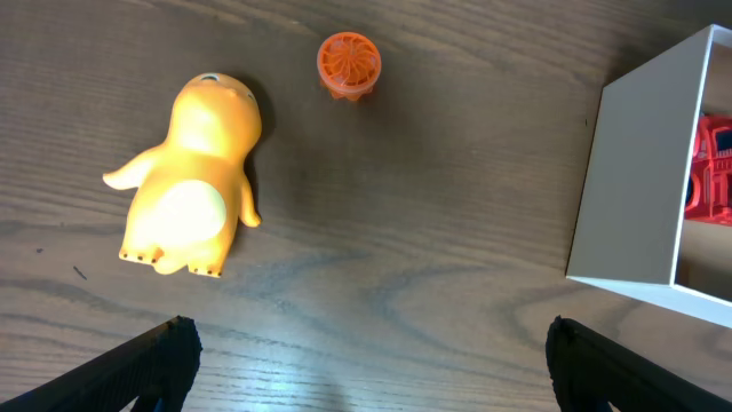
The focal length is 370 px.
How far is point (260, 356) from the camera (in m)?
0.284
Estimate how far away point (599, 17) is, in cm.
36.1
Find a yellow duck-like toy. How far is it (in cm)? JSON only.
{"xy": [191, 200], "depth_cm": 22.9}
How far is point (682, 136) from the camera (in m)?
0.234
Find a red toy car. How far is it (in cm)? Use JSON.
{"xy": [707, 210], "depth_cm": 30.4}
